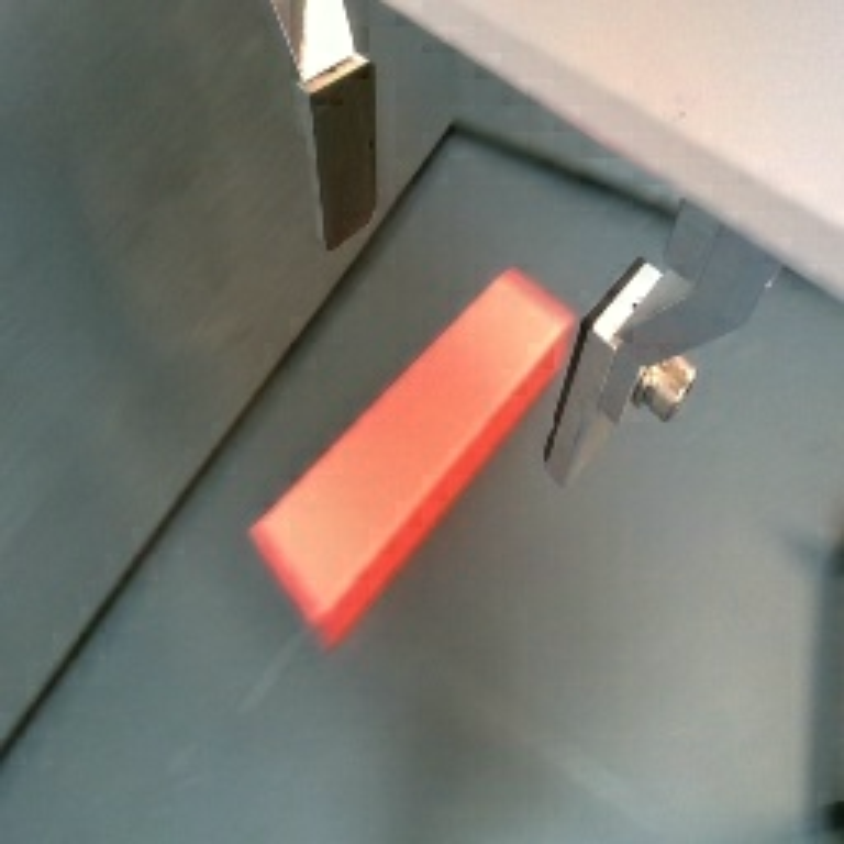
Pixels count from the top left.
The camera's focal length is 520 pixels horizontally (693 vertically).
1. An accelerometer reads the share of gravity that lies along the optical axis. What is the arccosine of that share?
roughly 38°
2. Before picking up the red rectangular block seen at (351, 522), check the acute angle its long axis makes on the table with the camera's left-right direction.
roughly 46°
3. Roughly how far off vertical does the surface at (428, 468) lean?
roughly 87°
